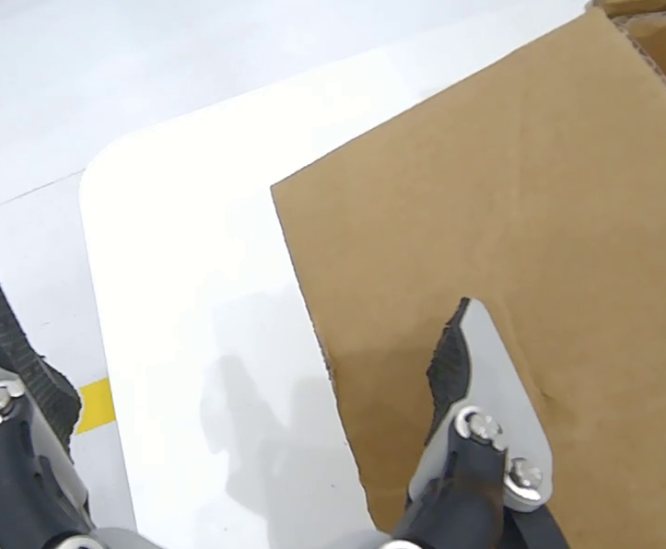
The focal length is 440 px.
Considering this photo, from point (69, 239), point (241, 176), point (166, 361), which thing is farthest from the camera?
point (69, 239)

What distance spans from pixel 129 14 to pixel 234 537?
5.350 feet

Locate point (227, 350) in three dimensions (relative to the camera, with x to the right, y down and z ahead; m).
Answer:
(-0.064, 0.047, 0.265)

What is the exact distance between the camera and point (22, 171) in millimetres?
1085

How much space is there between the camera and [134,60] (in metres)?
1.260

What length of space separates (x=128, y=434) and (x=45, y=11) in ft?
5.807

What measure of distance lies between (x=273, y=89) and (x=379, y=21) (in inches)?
44.89

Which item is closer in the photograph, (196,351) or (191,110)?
(196,351)

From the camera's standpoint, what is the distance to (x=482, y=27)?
38.3cm

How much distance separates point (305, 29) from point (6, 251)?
3.431 ft

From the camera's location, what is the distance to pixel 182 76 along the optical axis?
123.1 centimetres

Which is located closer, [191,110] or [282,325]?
[282,325]

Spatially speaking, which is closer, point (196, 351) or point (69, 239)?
point (196, 351)

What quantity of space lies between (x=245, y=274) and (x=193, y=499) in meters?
0.137

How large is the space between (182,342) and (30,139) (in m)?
1.246

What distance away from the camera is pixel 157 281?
281 mm

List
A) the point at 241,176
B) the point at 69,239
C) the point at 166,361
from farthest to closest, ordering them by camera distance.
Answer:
the point at 69,239 > the point at 241,176 > the point at 166,361

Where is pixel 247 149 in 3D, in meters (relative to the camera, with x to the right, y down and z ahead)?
(-0.063, -0.094, 0.328)

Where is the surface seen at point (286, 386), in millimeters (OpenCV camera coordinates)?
(-27, 65, 258)

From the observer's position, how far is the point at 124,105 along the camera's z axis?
3.896 ft

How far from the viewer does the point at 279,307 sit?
0.914ft

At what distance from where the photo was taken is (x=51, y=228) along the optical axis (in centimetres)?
101.5

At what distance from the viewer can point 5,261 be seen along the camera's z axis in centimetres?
96.4
